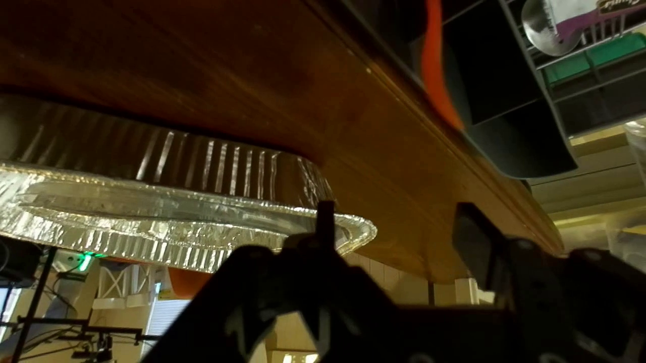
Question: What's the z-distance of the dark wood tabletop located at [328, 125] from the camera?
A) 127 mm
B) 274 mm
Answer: B) 274 mm

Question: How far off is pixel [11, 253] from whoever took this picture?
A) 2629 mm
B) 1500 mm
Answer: B) 1500 mm

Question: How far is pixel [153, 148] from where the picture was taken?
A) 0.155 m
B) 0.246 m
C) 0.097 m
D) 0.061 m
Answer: B) 0.246 m

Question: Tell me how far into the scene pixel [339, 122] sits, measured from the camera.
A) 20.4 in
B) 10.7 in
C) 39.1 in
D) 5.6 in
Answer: B) 10.7 in

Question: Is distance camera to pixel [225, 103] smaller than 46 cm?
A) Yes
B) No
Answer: A) Yes

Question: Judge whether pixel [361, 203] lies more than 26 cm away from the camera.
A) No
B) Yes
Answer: B) Yes

